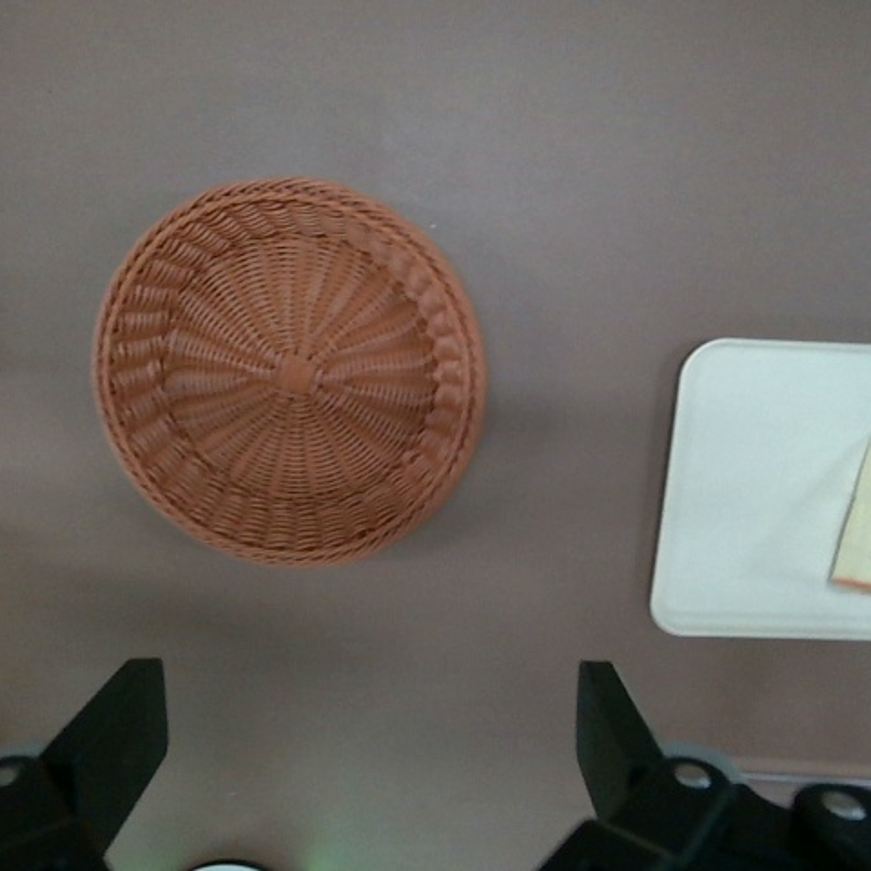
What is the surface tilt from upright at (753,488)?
90 degrees.
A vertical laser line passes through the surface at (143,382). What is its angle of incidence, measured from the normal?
55 degrees.
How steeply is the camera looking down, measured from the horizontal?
77 degrees.
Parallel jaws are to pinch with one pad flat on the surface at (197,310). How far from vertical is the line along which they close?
6 degrees.
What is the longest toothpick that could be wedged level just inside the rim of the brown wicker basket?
27.6 centimetres.
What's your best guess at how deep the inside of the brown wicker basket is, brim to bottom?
4.6 centimetres.
